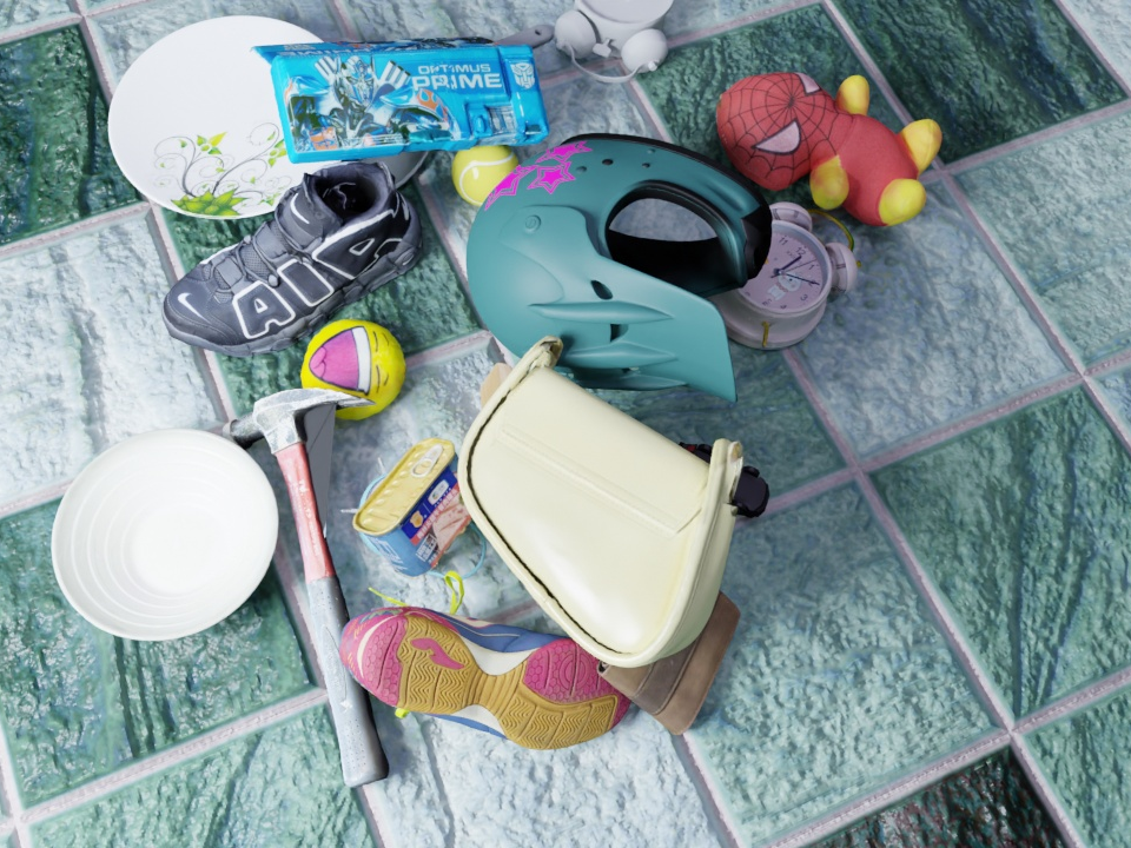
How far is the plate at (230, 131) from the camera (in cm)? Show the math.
Opposite edges: (116, 163), (334, 163)
Actual size parallel to the image plane ≈ 20.5 cm
Size in the image = 334 − 116 = 218 px
Focal length ≈ 1080 px
Depth = focal length × actual size / size in the image = 1080 × 20.5 / 218 = 101.6 cm
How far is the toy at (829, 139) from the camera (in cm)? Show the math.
Opposite edges: (721, 94), (928, 166)
Actual size parallel to the image plane ≈ 21.2 cm
Size in the image = √((928 − 721)² + (166 − 94)²) = 219 px
Depth = focal length × actual size / size in the image = 1080 × 21.2 / 219 = 104.5 cm
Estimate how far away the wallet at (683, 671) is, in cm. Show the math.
Opposite edges: (610, 685), (740, 611)
Actual size parallel to the image plane ≈ 11.9 cm
Size in the image = √((740 − 610)² + (685 − 611)²) = 150 px
Depth = focal length × actual size / size in the image = 1080 × 11.9 / 150 = 85.7 cm
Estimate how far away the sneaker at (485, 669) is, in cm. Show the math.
Opposite edges: (339, 647), (631, 706)
Actual size parallel to the image plane ≈ 23.1 cm
Size in the image = √((631 − 339)² + (706 − 647)²) = 298 px
Depth = focal length × actual size / size in the image = 1080 × 23.1 / 298 = 83.7 cm
